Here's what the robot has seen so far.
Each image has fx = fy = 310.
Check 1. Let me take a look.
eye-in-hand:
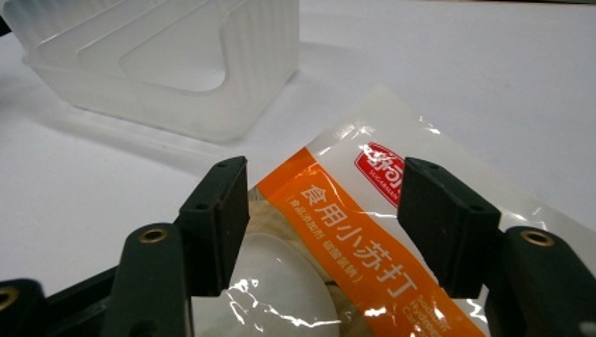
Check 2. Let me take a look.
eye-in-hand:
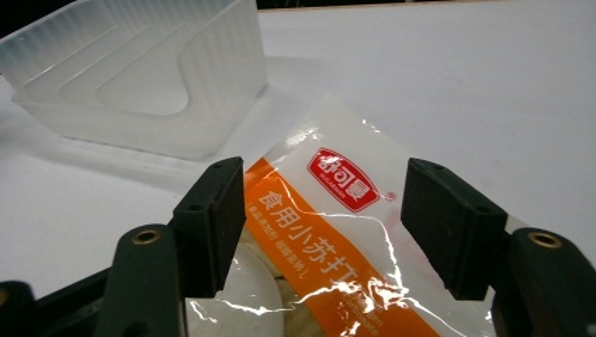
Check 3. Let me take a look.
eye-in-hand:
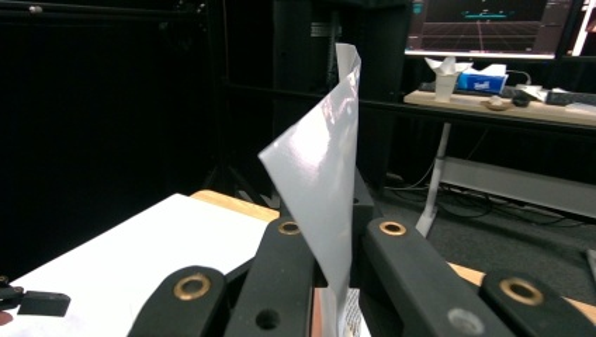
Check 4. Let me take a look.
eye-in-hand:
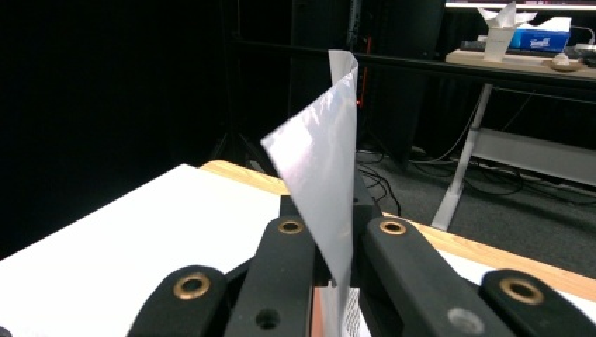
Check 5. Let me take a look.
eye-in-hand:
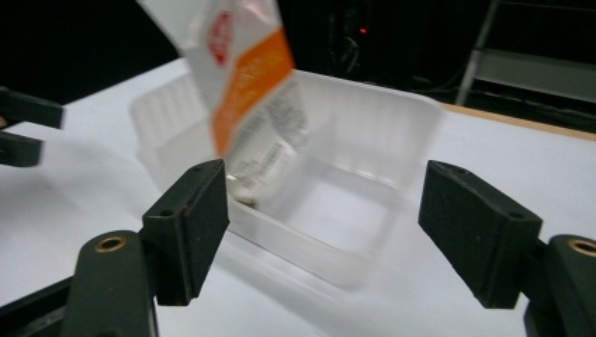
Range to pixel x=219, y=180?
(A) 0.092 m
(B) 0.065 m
(A) 0.092 m
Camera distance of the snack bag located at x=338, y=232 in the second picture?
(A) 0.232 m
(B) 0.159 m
(B) 0.159 m
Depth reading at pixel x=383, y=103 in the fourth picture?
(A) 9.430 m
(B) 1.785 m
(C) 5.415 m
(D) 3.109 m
(B) 1.785 m
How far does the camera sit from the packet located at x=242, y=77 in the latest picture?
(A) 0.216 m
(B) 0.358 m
(A) 0.216 m
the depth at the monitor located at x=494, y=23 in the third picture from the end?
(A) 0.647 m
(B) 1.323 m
(B) 1.323 m
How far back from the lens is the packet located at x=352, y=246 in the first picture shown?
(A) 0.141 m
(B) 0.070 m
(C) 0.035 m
(A) 0.141 m
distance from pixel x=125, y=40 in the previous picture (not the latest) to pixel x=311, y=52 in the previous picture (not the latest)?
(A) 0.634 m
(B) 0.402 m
(A) 0.634 m
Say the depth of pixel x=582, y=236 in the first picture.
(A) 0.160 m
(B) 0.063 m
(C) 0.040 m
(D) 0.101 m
(A) 0.160 m
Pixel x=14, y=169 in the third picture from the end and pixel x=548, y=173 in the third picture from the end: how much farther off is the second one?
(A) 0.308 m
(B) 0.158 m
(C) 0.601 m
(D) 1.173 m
(C) 0.601 m
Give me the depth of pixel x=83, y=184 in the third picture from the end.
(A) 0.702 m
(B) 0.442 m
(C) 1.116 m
(C) 1.116 m
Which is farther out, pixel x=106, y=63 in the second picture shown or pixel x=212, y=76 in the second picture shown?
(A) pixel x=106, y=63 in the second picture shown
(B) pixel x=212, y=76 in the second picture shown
(A) pixel x=106, y=63 in the second picture shown
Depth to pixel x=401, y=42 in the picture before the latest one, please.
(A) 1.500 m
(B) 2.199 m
(A) 1.500 m
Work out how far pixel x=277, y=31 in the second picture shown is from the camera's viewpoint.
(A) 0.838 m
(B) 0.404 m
(B) 0.404 m
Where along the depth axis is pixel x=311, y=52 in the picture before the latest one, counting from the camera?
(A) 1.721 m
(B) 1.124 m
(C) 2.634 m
(B) 1.124 m
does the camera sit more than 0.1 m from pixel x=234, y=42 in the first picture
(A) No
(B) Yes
(B) Yes
